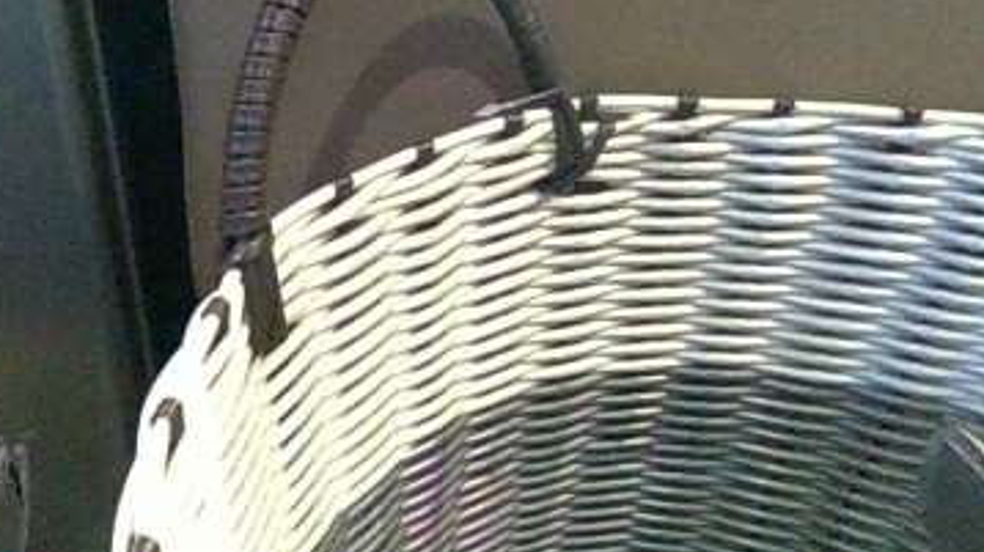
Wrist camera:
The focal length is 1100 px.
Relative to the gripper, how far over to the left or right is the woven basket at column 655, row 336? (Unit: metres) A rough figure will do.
0.10 right
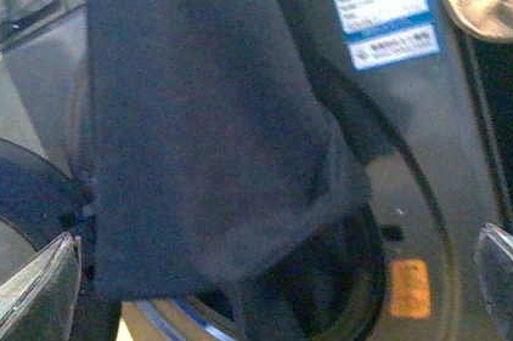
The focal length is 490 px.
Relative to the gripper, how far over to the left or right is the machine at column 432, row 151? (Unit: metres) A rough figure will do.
0.14 right
